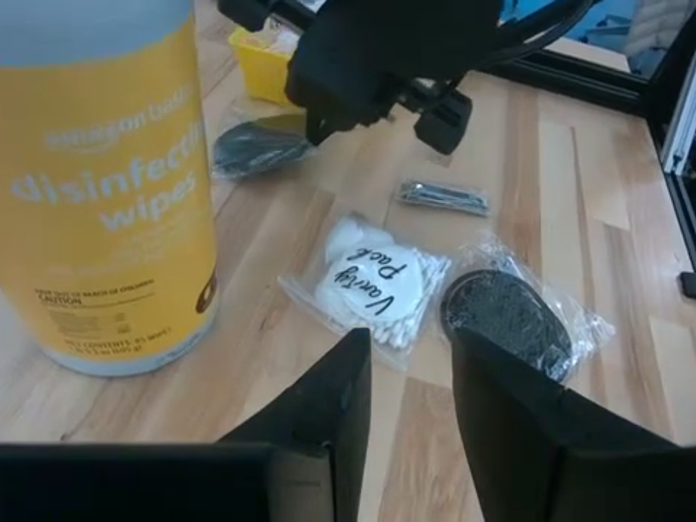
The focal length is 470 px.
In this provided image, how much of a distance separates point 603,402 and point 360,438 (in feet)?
0.934

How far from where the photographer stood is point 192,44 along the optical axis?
0.180 metres

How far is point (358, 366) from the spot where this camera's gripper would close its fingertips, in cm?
3.0

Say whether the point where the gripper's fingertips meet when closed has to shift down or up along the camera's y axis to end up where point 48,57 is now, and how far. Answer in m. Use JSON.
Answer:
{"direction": "up", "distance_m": 0.077}

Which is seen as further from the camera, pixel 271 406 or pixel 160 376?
pixel 160 376

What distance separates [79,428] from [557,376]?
281mm

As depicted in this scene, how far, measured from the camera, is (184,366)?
0.922 ft

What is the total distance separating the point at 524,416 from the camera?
66 mm

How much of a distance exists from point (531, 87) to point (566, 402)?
0.592 meters

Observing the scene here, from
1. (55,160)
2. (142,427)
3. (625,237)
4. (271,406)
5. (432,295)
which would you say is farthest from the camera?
(625,237)

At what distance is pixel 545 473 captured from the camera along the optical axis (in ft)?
0.198

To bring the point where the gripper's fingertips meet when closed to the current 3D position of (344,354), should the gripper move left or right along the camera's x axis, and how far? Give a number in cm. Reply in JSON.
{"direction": "left", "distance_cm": 1.7}

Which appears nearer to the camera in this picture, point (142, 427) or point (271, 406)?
point (271, 406)

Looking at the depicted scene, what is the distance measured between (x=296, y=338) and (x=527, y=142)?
34.1 centimetres

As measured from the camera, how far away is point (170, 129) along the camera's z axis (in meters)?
0.180

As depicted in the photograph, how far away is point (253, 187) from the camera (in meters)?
0.388

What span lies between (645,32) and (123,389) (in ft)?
9.878

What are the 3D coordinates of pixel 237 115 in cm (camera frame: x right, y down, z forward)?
(-10.3, -13.7, 45.0)

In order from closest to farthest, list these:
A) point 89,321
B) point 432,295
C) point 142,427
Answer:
point 89,321 < point 142,427 < point 432,295

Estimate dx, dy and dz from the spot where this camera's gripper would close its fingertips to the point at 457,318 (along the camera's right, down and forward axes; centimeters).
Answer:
(5.9, 1.9, 20.9)

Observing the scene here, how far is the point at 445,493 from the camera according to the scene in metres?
0.250

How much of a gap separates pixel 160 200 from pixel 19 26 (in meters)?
0.077

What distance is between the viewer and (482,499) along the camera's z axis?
3.30 inches

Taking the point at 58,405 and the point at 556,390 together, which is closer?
the point at 556,390

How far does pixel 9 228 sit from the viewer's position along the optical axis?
0.179m

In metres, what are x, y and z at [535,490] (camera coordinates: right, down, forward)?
(0.026, 0.032, 0.063)

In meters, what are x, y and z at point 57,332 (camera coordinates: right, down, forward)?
(-0.142, 0.035, 0.236)
